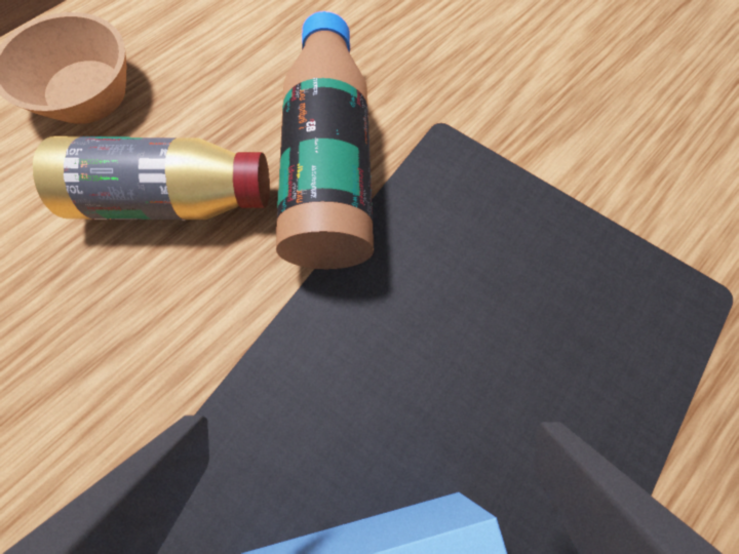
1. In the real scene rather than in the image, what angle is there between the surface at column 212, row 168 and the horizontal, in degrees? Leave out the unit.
26
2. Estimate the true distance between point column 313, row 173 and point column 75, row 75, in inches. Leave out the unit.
7.9
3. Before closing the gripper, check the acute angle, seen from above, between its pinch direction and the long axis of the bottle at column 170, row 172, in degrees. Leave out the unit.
2
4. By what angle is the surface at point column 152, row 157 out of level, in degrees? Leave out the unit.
3
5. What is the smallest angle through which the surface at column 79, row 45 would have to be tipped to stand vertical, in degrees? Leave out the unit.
28
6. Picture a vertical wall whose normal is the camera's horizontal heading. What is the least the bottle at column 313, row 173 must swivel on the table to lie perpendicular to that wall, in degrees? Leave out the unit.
6
